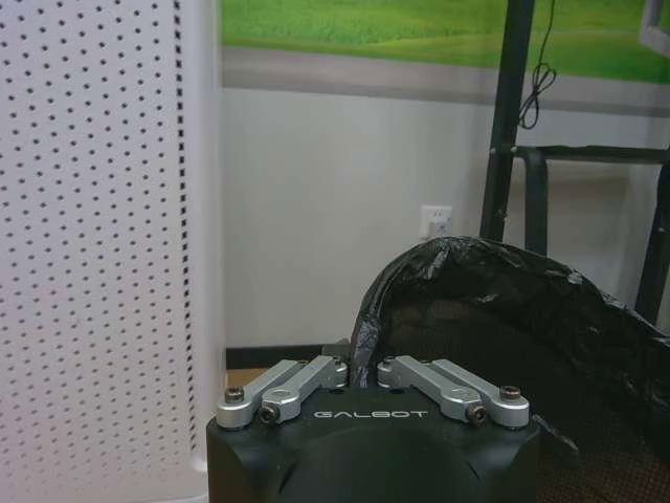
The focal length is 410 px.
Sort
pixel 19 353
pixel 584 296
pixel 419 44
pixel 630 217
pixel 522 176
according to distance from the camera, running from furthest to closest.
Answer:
pixel 630 217
pixel 522 176
pixel 419 44
pixel 19 353
pixel 584 296

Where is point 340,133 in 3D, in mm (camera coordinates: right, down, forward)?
(9, -295, 981)

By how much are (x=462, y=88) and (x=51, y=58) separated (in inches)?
34.36

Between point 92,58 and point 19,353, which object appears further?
point 19,353

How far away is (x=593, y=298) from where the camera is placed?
26.5 centimetres

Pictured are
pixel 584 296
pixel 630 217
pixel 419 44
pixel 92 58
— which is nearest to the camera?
pixel 584 296

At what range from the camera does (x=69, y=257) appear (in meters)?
0.444

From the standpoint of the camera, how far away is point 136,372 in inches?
19.17

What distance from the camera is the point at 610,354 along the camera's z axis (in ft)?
0.872

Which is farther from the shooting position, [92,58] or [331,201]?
[331,201]

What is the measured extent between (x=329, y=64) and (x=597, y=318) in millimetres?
847

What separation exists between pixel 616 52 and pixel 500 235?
0.602 metres

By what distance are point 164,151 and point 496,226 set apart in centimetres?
75.4

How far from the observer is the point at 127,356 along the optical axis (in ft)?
1.581

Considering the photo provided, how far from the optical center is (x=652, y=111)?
3.674 ft

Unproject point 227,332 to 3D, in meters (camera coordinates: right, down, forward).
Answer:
(-0.277, 0.191, 1.044)

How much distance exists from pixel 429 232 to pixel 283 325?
44.9 cm

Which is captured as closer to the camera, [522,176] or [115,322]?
[115,322]

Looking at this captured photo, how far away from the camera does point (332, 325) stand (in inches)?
43.05

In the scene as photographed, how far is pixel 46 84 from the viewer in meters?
0.405

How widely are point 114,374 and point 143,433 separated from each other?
8.6cm

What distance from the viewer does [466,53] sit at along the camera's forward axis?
38.95 inches

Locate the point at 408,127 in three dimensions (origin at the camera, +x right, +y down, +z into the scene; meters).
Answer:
(0.176, -0.318, 1.006)
